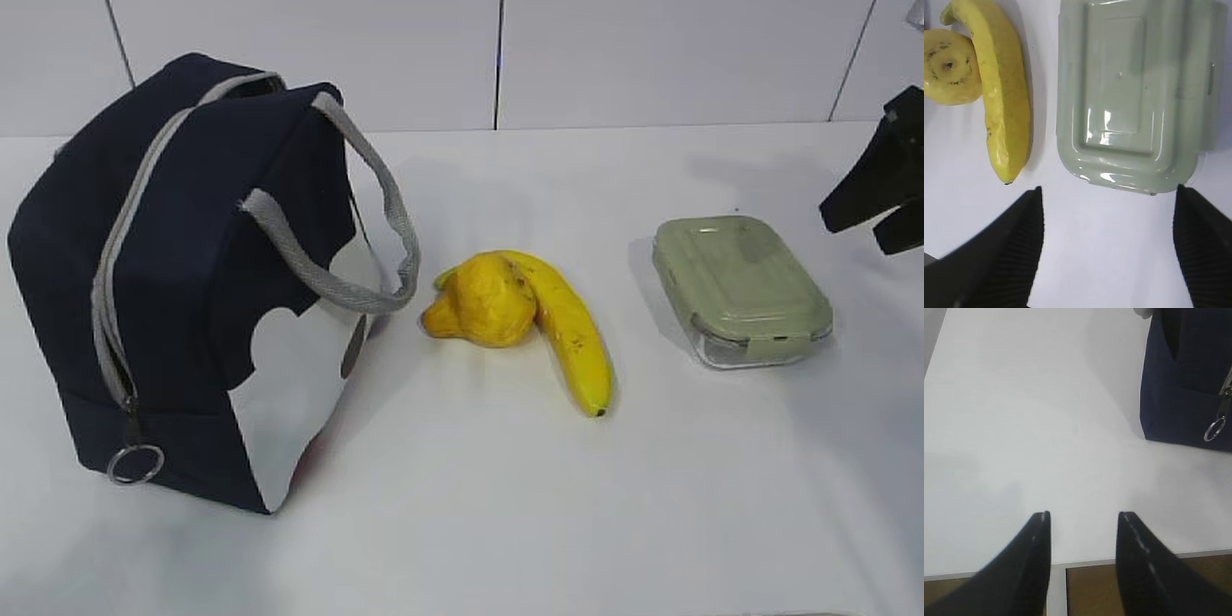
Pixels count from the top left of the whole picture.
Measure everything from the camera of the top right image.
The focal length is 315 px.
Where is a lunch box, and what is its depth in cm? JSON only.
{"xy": [1136, 97], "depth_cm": 18.9}
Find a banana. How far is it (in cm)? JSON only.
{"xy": [999, 97], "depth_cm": 27.3}
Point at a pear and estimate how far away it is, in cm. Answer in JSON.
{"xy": [942, 67], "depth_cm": 27.6}
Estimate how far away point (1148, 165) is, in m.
0.189
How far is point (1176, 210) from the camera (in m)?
0.116
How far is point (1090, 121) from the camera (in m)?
0.207
